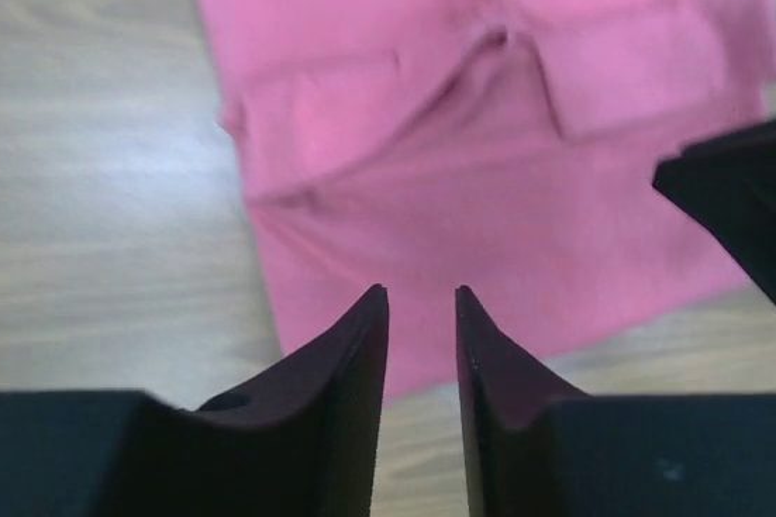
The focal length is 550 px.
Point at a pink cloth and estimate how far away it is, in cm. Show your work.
Pixel: (464, 69)
Endpoints: (238, 152), (773, 14)
Span in the image = sqrt((773 - 238)**2 + (152 - 14)**2) = 553 px
Physical span ~ 26.1 cm
Depth = focal length * physical span / span in the image = 550 * 26.1 / 553 = 26.0 cm
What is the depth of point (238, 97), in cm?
22.5
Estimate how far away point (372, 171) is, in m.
0.234
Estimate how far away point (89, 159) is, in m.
0.219
